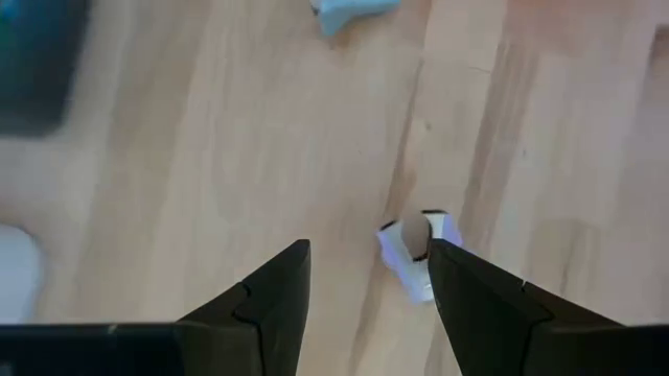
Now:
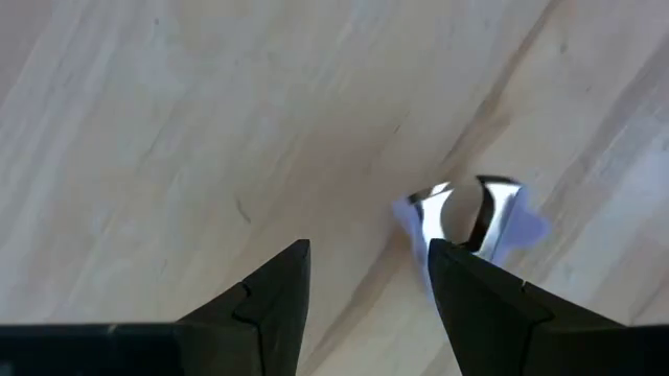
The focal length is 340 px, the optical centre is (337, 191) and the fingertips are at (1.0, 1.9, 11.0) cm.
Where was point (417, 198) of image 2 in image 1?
[386, 228]
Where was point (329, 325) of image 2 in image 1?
[354, 337]
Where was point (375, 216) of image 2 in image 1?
[363, 244]
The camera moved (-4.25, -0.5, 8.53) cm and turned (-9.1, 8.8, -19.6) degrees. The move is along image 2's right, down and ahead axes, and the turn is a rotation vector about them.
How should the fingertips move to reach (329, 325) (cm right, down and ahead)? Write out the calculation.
Same point in image 1: (354, 337)
Lens distortion: small
Without the rotation = (354, 337) rotated by (9.1, -8.8, 19.6) degrees = (264, 268)
Shift in x = 264 - 329 = -65 px
Pixels from centre = 264 - 337 = -73 px
Depth = (focal length * move right - pixels from centre * move ahead) / shift = (340 * (-4.25) - (-73) * 8.53) / (-65) = (-1445 - (-622.69)) / (-65) = -822.31 / (-65) = 12.7 cm
Right of the camera = (x - centre x) * depth / focal length = (329 - 337) * 12.7 / 340 = -0.3 cm
Down from the camera = (y - centre y) * depth / focal length = (325 - 191) * 12.7 / 340 = 5.0 cm
Offset = (right, down, depth) - fingertips = (-0.3, 5.0, 12.7) - (1.0, 1.9, 11.0) = (-1.3, 3.1, 1.7) cm
If I closed now, would that point be between the fingertips? no
